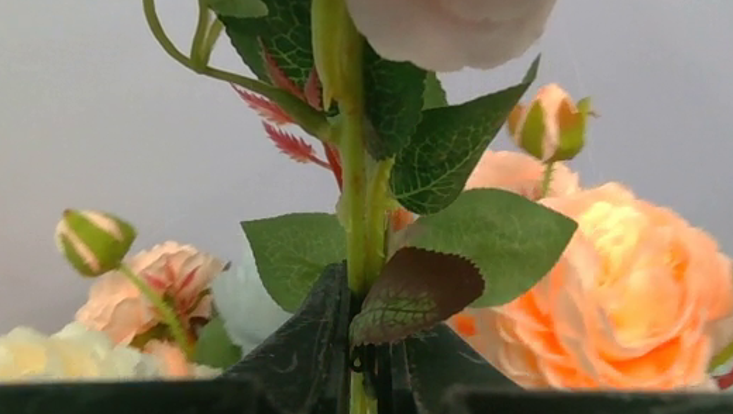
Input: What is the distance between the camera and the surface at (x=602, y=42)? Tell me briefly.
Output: It's about 22.7 in away.
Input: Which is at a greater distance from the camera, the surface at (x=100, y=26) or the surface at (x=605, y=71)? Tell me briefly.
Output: Looks like the surface at (x=605, y=71).
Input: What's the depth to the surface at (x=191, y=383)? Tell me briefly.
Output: 1.3 in or so.
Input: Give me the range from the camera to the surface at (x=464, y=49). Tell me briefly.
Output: That's 3.1 in.
